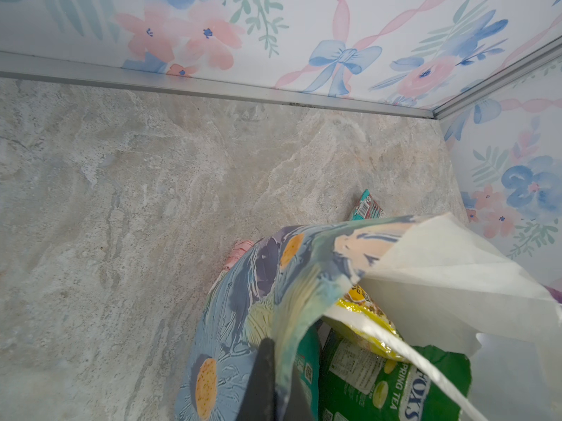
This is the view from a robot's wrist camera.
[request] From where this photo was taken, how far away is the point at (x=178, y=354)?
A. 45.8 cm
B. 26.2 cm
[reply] B
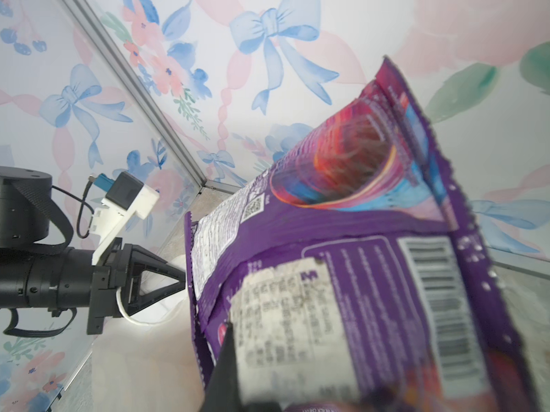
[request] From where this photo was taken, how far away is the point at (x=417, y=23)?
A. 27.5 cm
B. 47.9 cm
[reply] A
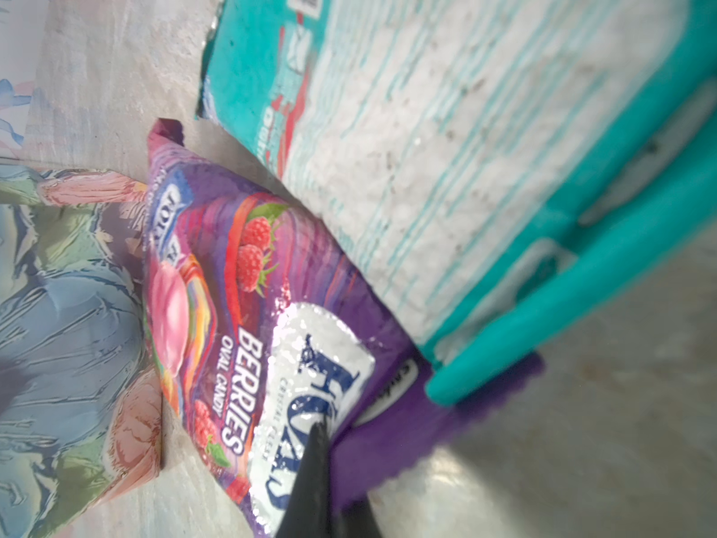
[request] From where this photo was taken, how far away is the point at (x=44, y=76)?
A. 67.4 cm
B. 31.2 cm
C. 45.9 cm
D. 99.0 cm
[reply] B
